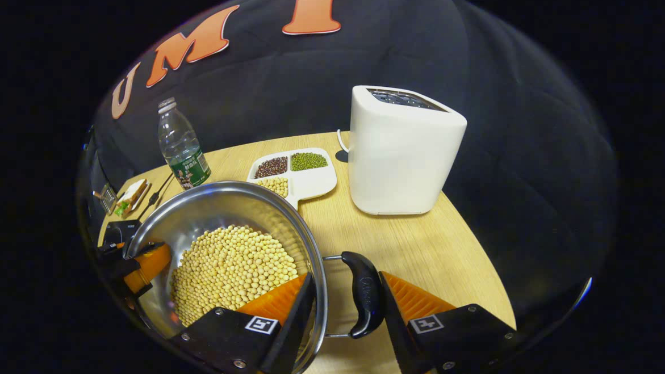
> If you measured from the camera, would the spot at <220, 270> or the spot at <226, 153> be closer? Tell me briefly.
The closer one is the spot at <220, 270>.
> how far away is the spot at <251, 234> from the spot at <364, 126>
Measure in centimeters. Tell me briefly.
18.7 centimeters or so.
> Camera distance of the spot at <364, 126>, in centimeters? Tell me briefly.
Approximately 16.8 centimeters.
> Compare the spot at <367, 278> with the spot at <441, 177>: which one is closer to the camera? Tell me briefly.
Pretty sure it's the spot at <367, 278>.
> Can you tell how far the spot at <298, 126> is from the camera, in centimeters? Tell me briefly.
Somewhere near 51.9 centimeters.
